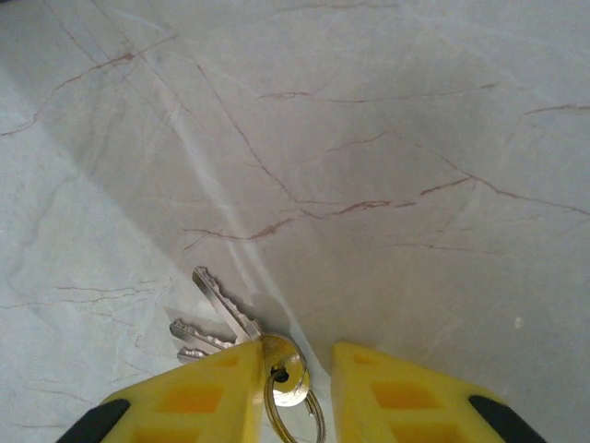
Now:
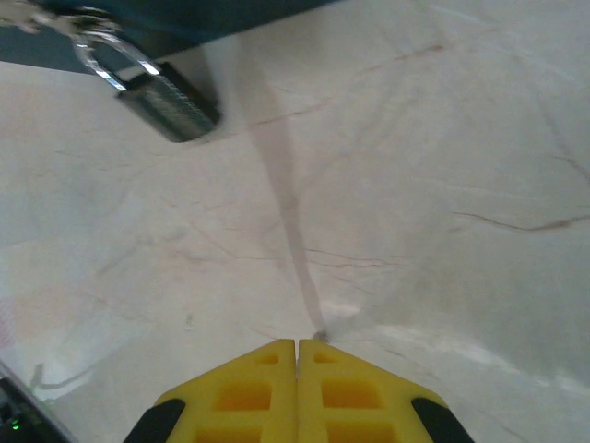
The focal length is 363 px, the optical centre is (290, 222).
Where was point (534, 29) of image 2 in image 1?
[206, 38]
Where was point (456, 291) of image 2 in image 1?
[204, 308]
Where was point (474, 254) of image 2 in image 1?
[210, 269]
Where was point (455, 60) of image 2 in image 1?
[147, 69]
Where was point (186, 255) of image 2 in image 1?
out of view
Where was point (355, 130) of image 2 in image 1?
[72, 150]
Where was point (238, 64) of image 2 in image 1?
out of view
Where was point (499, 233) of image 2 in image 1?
[225, 245]
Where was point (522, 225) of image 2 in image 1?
[241, 235]
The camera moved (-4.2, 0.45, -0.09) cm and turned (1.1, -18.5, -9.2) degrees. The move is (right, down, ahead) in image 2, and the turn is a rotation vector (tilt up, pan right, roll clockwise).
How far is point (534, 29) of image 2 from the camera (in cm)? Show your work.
Same point in image 1: (206, 38)
Lens distortion: small
Without the rotation = (206, 38) rotated by (-1.1, 18.5, 9.2) degrees = (354, 47)
Shift in x = 354 - 534 = -180 px
Pixels from centre = 354 - 290 = 64 px
Depth = (focal length * move right - pixels from centre * move ahead) / shift = (363 * (-4.2) - 64 * (-0.09)) / (-180) = (-1524.6 - (-5.76)) / (-180) = -1518.84 / (-180) = 8.4 cm
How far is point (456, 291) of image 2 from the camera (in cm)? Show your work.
Same point in image 1: (204, 308)
Lens distortion: small
Without the rotation = (204, 308) rotated by (-1.1, 18.5, 9.2) degrees = (309, 308)
Shift in x = 309 - 456 = -147 px
Pixels from centre = 309 - 290 = 19 px
Depth = (focal length * move right - pixels from centre * move ahead) / shift = (363 * (-4.2) - 19 * (-0.09)) / (-147) = (-1524.6 - (-1.71)) / (-147) = -1522.89 / (-147) = 10.4 cm
